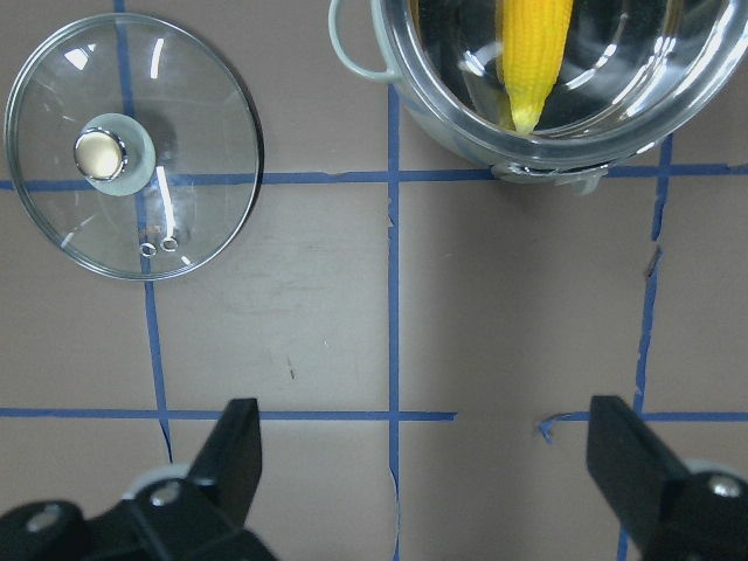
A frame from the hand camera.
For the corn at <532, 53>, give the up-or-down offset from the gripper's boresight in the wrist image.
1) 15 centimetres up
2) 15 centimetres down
1
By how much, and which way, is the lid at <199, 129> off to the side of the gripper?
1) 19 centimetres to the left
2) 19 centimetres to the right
1
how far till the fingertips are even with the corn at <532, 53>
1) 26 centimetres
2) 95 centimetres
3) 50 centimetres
1
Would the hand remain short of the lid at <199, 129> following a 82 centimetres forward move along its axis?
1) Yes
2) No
2
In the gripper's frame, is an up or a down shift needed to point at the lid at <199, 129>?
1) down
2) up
2
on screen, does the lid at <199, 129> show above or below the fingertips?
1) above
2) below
1
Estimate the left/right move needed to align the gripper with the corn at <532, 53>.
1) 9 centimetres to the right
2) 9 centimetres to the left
1
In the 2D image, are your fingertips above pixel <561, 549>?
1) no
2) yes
2
